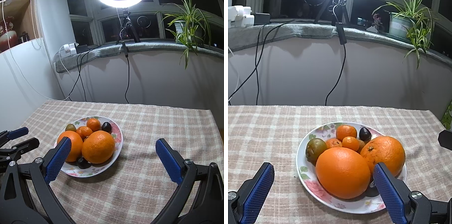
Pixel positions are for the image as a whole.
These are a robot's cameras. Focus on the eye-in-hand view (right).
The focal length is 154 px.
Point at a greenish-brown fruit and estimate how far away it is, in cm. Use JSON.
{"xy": [314, 147], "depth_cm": 22.0}
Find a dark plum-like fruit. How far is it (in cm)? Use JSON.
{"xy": [365, 134], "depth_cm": 26.9}
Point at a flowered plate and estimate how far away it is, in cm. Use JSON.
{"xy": [313, 188], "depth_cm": 18.8}
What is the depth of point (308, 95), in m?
0.540
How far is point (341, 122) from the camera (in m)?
0.296
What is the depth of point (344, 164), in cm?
17.9
